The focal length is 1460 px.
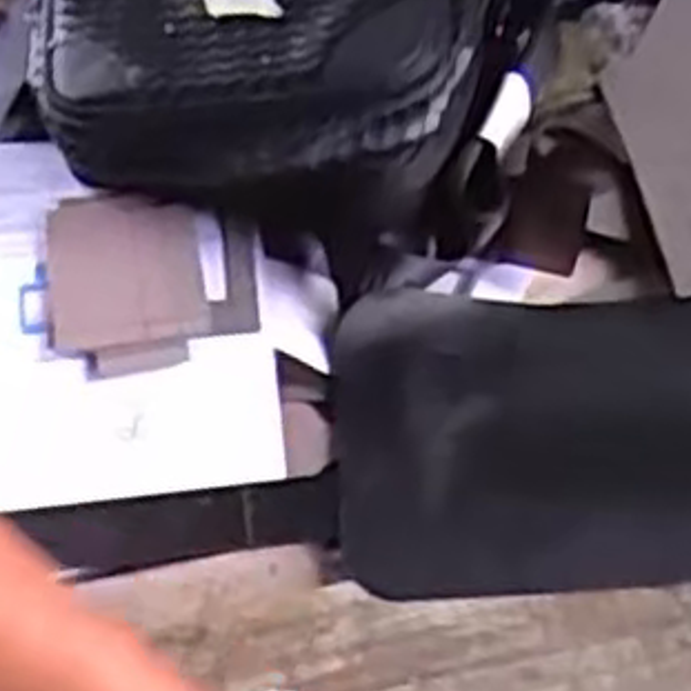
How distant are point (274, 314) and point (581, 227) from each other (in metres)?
0.187

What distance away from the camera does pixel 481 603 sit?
646 mm

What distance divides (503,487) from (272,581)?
0.391 feet

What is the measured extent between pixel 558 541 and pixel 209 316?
8.90 inches

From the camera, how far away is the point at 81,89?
760mm

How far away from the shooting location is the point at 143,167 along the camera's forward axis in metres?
0.787

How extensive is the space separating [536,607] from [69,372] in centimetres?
27.4

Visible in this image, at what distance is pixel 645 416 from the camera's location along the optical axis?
73.7 cm

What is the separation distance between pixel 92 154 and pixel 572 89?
0.976ft

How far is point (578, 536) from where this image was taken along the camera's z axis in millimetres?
664

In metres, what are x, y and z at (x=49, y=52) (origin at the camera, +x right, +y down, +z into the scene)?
(-0.155, -0.154, 0.778)

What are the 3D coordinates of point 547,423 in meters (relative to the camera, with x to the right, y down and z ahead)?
(0.102, 0.039, 0.731)

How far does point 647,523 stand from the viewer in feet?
2.189

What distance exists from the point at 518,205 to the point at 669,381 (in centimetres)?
14.4

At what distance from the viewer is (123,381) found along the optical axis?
752 mm

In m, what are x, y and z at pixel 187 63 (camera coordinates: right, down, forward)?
(-0.083, -0.148, 0.773)

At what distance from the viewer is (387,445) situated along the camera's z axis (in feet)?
2.378

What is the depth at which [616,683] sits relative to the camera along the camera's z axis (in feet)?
2.028
